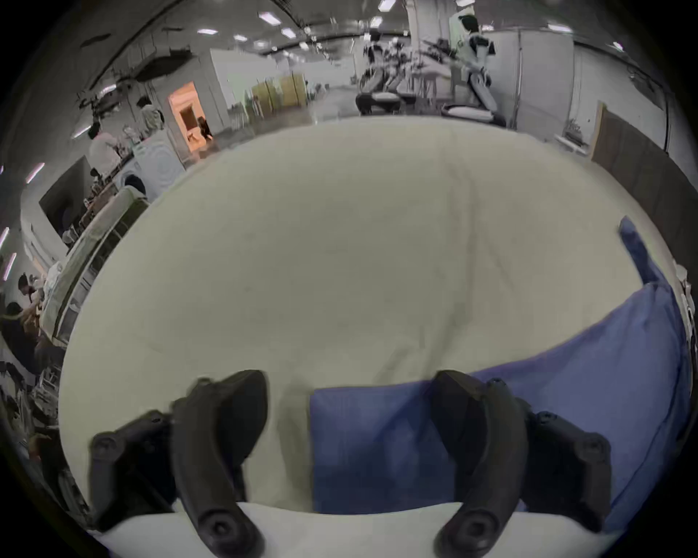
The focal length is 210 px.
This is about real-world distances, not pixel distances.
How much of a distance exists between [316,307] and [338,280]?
0.025 m

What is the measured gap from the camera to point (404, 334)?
118 mm

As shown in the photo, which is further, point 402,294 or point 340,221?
point 340,221

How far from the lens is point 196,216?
268 millimetres

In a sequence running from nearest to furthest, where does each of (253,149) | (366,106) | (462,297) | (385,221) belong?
(462,297) < (385,221) < (253,149) < (366,106)

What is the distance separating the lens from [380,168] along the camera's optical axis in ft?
0.794

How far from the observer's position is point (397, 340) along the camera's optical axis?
0.384ft

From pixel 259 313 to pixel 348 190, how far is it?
0.159m

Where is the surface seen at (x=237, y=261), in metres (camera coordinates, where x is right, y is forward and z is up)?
(-0.106, 0.178, 0.017)

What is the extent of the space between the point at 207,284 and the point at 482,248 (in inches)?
9.69

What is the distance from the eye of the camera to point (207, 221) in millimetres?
245

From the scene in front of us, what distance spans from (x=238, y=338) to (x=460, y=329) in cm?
15.0

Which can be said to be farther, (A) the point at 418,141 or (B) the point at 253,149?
(B) the point at 253,149

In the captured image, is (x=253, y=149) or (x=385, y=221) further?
(x=253, y=149)

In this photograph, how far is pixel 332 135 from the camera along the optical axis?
379 mm

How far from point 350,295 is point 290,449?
105mm

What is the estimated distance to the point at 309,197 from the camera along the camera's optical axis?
22.3 centimetres

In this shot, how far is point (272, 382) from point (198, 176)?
615 mm

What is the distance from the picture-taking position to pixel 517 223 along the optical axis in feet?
0.509

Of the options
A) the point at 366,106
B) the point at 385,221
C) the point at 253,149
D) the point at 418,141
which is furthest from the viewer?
the point at 366,106

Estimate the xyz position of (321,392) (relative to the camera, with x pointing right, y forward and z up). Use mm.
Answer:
(-15, 103, -62)

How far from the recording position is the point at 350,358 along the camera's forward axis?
11.4 cm

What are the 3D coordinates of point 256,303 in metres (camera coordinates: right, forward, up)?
(-0.071, 0.146, -0.018)
